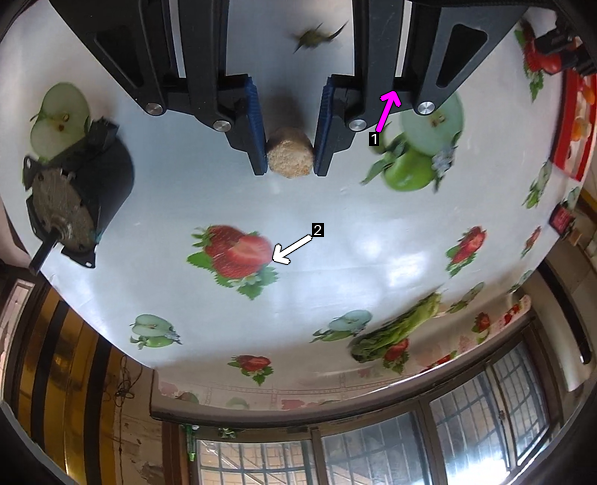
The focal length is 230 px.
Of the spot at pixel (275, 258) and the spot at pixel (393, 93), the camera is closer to the spot at pixel (393, 93).
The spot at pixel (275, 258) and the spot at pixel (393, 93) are 153 mm apart.
